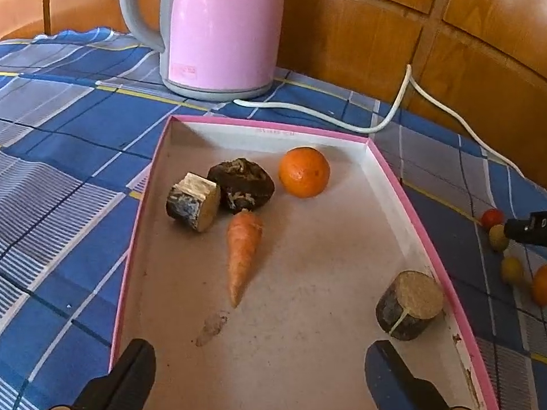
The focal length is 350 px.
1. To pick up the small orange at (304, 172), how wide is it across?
1.5 in
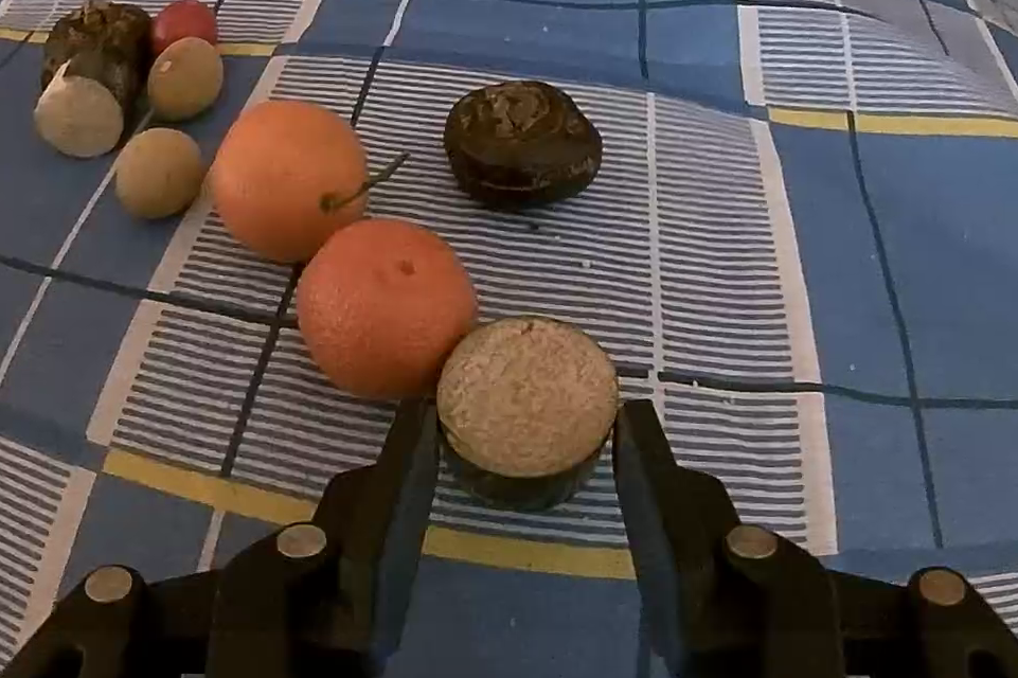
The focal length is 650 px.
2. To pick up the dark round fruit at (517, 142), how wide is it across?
1.6 in
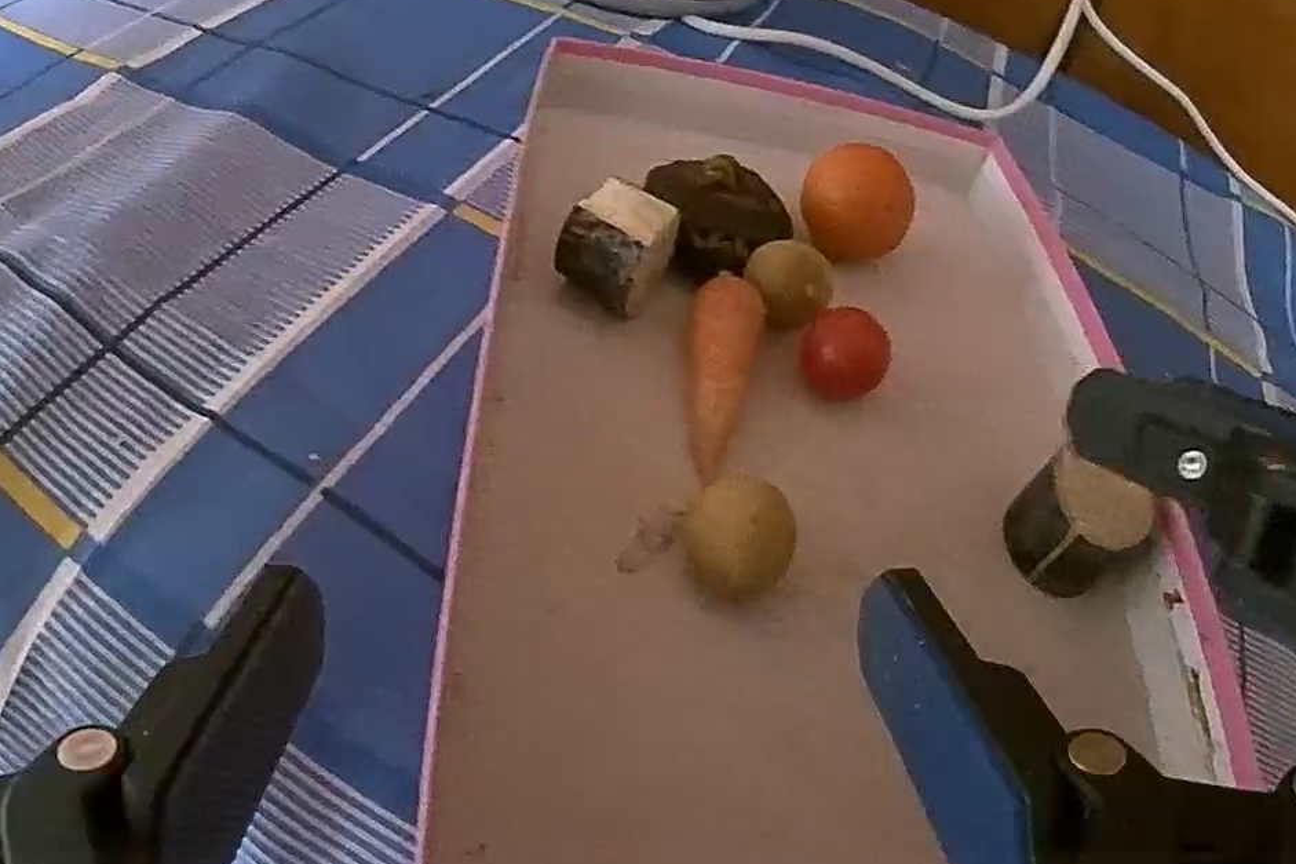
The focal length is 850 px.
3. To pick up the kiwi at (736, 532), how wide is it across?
1.0 in
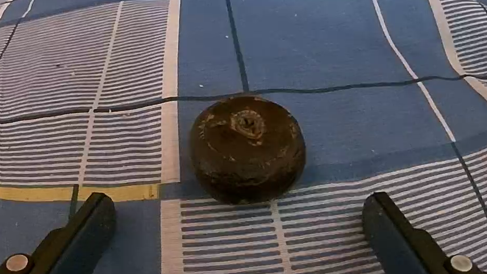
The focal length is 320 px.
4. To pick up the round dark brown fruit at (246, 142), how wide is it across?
1.6 in
